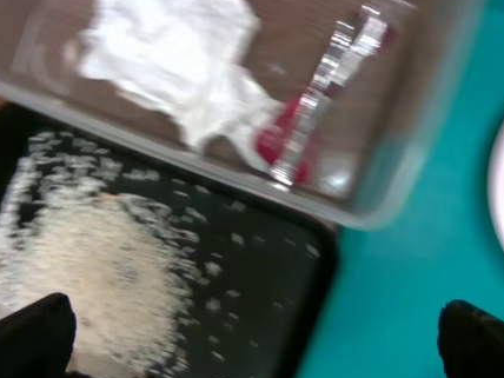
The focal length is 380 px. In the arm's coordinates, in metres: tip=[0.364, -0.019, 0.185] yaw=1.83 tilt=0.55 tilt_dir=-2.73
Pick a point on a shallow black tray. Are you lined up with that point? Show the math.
Shallow black tray: pixel (279, 279)
Going straight down, the gripper lands at: (280, 248)
Gap right in the image ≈ -0.001 m
Gap up in the image ≈ -0.023 m
Image right, in the arm's axes = (cos(yaw), sin(yaw)) = (cos(1.83), sin(1.83)) = (-0.256, 0.967)
Image up, in the arm's axes = (-sin(yaw), cos(yaw)) = (-0.967, -0.256)
Move = gap right × image right + gap up × image up = -0.001 × (-0.256, 0.967) + (-0.023) × (-0.967, -0.256) = (0.022, 0.005) m
Target = tip + move = (0.364, -0.019) + (0.022, 0.005) = (0.386, -0.014) m
Distance to move = √(0.022² + 0.005²) = 0.023 m
Lined up (within 0.02 m)? 0.023 ≥ 0.02, so no
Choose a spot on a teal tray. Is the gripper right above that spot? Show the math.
Teal tray: pixel (418, 264)
Going straight down, the gripper lands at: (280, 248)
Gap right in the image ≈ 0.099 m
Gap up in the image ≈ -0.010 m
Image right, in the arm's axes = (cos(yaw), sin(yaw)) = (cos(1.83), sin(1.83)) = (-0.256, 0.967)
Image up, in the arm's axes = (-sin(yaw), cos(yaw)) = (-0.967, -0.256)
Move = gap right × image right + gap up × image up = 0.099 × (-0.256, 0.967) + (-0.010) × (-0.967, -0.256) = (-0.016, 0.098) m
Target = tip + move = (0.364, -0.019) + (-0.016, 0.098) = (0.348, 0.079) m
Distance to move = √((-0.016)² + 0.098²) = 0.099 m
Lined up (within 0.02 m)? 0.099 ≥ 0.02, so no
